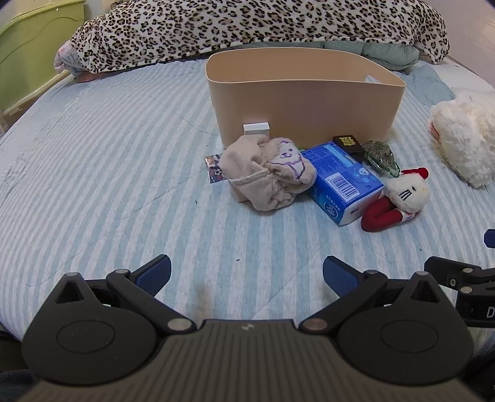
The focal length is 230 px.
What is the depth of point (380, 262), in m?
0.206
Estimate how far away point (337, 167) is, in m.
0.247
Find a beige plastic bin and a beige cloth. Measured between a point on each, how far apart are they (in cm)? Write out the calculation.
Beige plastic bin: pixel (313, 95), depth ~ 24.9 cm
Beige cloth: pixel (267, 172), depth ~ 22.1 cm
Difference across the image ~ 11.6 cm
Depth difference = 24.9 - 22.1 = 2.8 cm
Total distance = sqrt(difference across the image**2 + depth difference**2) = sqrt(11.6**2 + 2.8**2) = 11.9 cm
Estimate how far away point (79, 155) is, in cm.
34.1
